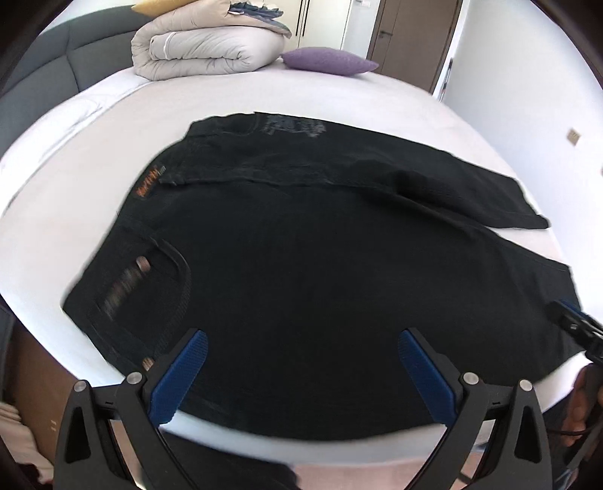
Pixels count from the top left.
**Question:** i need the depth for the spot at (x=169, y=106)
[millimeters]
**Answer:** About 468 mm.

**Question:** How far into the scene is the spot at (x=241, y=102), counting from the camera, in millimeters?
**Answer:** About 468 mm.

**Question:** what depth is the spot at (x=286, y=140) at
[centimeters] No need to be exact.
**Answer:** About 31 cm.

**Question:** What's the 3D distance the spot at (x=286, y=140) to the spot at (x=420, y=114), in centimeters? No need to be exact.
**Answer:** About 63 cm.

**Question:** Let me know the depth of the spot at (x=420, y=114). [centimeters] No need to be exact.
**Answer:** About 61 cm.

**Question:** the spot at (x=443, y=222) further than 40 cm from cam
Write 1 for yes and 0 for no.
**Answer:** 0

